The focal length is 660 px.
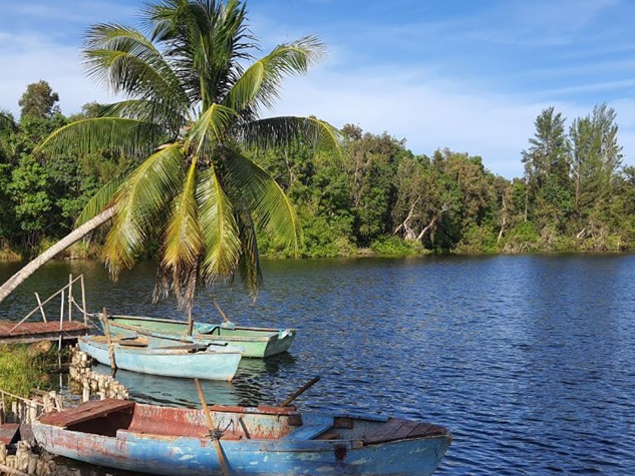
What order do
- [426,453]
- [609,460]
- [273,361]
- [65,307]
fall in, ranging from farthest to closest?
[65,307], [273,361], [609,460], [426,453]

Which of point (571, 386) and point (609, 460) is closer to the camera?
point (609, 460)

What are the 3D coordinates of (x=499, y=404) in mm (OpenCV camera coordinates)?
(5791, 5310, 20713)

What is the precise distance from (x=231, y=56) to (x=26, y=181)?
169ft

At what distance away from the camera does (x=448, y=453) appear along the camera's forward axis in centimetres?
1621

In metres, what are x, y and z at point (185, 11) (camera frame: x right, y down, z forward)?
(-3.89, -6.69, 19.82)

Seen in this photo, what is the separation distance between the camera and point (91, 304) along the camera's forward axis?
39.9 meters

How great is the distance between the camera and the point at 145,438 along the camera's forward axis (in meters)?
13.7

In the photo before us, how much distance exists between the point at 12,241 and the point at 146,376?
51.3 m

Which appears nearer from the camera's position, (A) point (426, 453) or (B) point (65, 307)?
(A) point (426, 453)

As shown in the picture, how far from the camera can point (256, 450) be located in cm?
1308

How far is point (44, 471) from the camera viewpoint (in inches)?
494

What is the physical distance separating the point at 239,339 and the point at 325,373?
389 cm

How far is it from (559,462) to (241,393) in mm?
10653

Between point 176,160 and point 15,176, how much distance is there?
52.3 metres

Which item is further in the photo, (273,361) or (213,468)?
(273,361)

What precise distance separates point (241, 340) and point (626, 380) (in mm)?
14679

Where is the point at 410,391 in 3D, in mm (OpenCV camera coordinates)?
(3163, 5193, 22153)

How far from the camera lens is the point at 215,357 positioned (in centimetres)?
2328

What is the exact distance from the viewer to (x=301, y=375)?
966 inches

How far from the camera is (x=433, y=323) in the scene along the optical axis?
120 ft

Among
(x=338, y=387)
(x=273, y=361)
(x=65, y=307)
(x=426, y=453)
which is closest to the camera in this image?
(x=426, y=453)

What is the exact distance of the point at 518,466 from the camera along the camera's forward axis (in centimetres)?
1547
